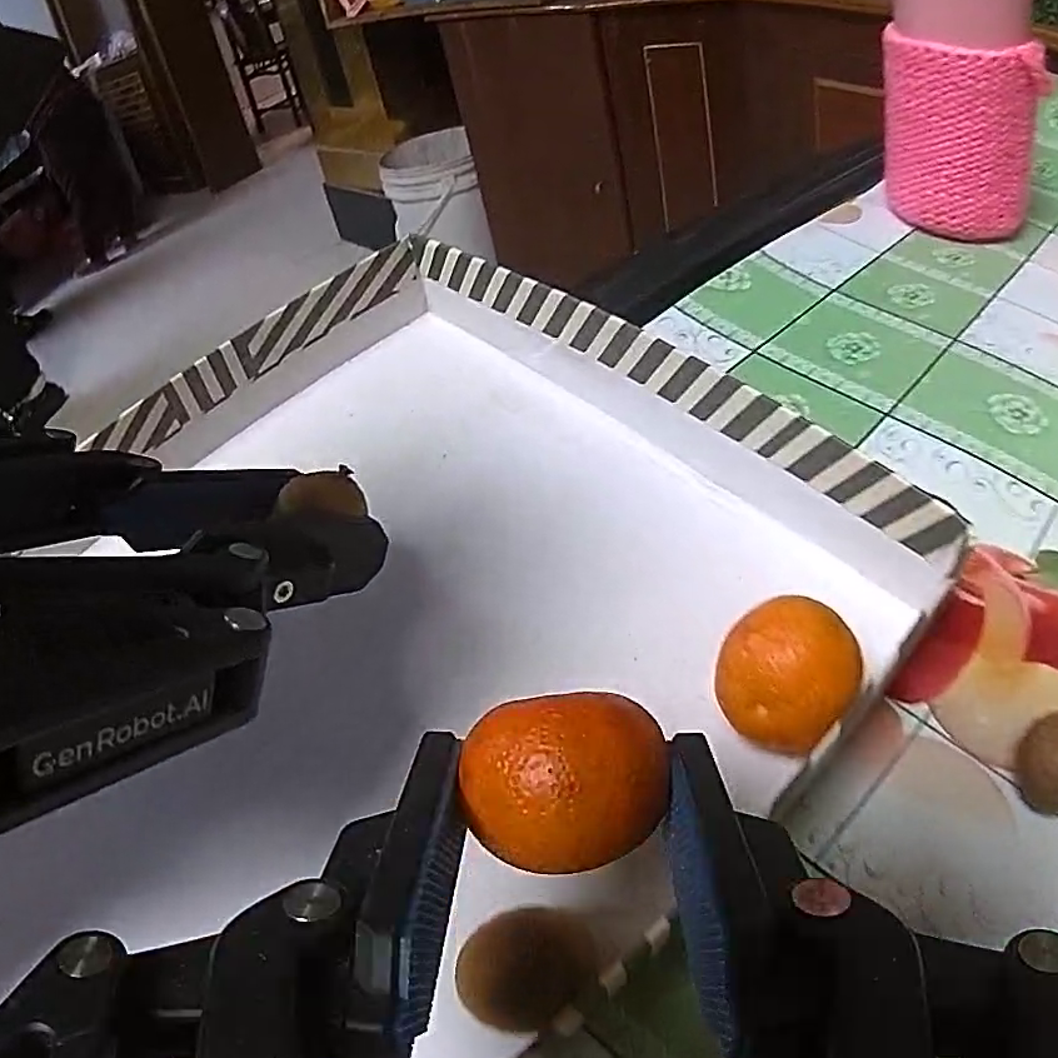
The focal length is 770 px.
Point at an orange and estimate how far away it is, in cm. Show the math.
Pixel: (562, 777)
Edge pixels: (553, 695), (576, 870)
Span in the image = sqrt((576 - 553)^2 + (870 - 695)^2) = 177 px
Physical span: about 2.6 cm
Depth = focal length * physical span / span in the image = 770 * 2.6 / 177 = 11.3 cm
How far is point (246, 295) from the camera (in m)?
2.11
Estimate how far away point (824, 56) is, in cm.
99.1
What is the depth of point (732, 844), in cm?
8.9
